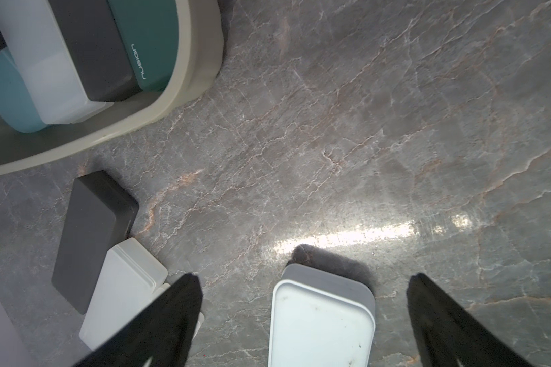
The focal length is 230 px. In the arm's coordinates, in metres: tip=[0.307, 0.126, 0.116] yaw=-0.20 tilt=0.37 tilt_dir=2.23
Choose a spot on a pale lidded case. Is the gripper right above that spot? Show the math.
Pale lidded case: pixel (321, 319)
Going straight down, the gripper lands at: (336, 195)
Offset right in the image ≈ -0.005 m
Offset up in the image ≈ -0.092 m
Image right, in the arm's axes = (cos(yaw), sin(yaw)) = (cos(-0.20), sin(-0.20)) = (0.980, -0.199)
Image up, in the arm's axes = (-sin(yaw), cos(yaw)) = (0.199, 0.980)
Move = offset right × image right + offset up × image up = -0.005 × (0.980, -0.199) + (-0.092) × (0.199, 0.980) = (-0.023, -0.089) m
New position = tip + move = (0.307, 0.126) + (-0.023, -0.089) = (0.284, 0.037) m
Distance to move = √((-0.023)² + (-0.089)²) = 0.092 m
Lined up (within 0.02 m)? 0.092 ≥ 0.02, so no
